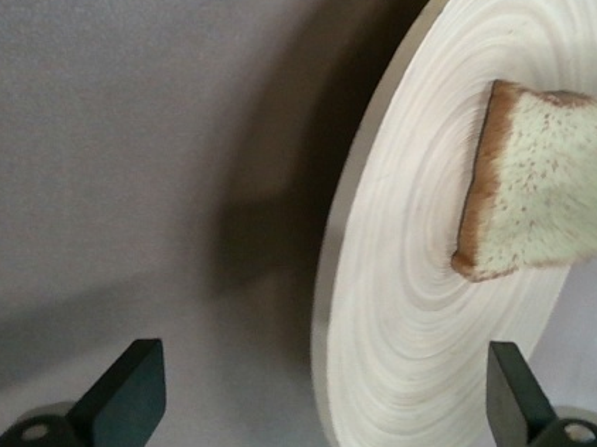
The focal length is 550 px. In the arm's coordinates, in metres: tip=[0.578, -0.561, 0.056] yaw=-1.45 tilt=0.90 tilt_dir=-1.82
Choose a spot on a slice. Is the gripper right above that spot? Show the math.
Slice: at (563, 160)
Going straight down, the gripper lands at: (201, 296)
Gap right in the picture ≈ 0.228 m
Gap up in the picture ≈ -0.005 m (measured parallel to the ground, though from here the point appears above the landing spot)
Picture right, in the arm's axes = (cos(yaw), sin(yaw)) = (cos(-1.45), sin(-1.45)) = (0.121, -0.993)
Picture up, in the arm's axes = (-sin(yaw), cos(yaw)) = (0.993, 0.121)
Move = gap right · picture right + gap up · picture up = 0.228 · (0.121, -0.993) + (-0.005) · (0.993, 0.121) = (0.023, -0.227) m
Target = tip + move = (0.578, -0.561) + (0.023, -0.227) = (0.601, -0.788) m
Distance to move = √(0.023² + (-0.227)²) = 0.228 m
Lined up (within 0.02 m)? 0.228 ≥ 0.02, so no
